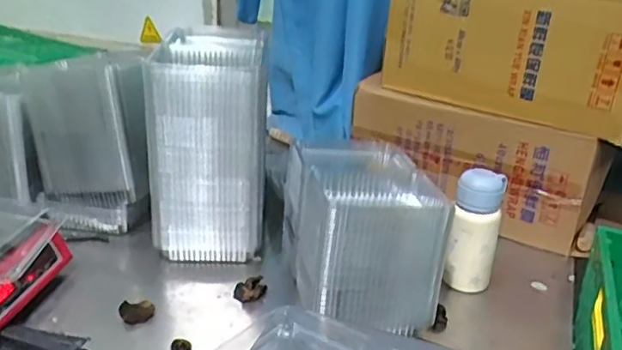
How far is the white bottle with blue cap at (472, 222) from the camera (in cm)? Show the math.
Edges: (484, 168), (462, 292)
True size ~ 19.2 cm
Size in the image = sqrt((484 - 462)**2 + (292 - 168)**2) = 126 px
Focal length ~ 590 px
Depth = focal length * true size / size in the image = 590 * 19.2 / 126 = 89.9 cm
